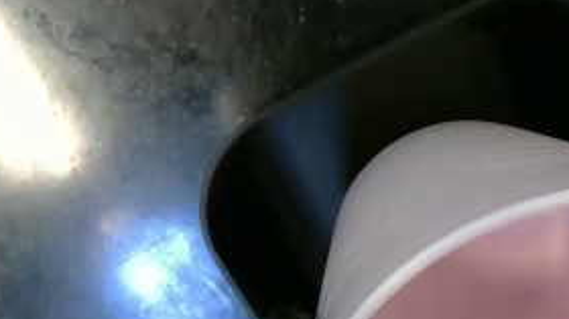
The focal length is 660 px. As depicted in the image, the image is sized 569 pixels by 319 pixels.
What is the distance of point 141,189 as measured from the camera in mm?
170

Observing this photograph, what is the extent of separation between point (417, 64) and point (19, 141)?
0.102 m

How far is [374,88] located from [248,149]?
36 millimetres

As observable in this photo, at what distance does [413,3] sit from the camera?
16.6 centimetres

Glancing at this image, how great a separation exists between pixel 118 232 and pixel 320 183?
0.054 meters

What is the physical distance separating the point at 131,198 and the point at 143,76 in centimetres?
3.2

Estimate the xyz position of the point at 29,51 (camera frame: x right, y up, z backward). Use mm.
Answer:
(-62, 26, -159)

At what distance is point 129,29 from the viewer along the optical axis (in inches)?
6.27

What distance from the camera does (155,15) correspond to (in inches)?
6.26

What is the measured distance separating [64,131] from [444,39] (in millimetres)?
99

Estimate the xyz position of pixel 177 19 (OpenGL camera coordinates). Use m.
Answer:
(-0.026, 0.034, -0.160)

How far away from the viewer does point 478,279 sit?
0.537 feet

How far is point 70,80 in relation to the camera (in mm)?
161

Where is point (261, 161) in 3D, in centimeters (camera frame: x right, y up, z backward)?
(-0.6, 0.0, -17.2)

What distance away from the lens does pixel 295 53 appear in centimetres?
16.5

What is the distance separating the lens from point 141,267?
17.6cm

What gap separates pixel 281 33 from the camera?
0.163 meters

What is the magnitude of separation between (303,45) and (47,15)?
0.062 meters
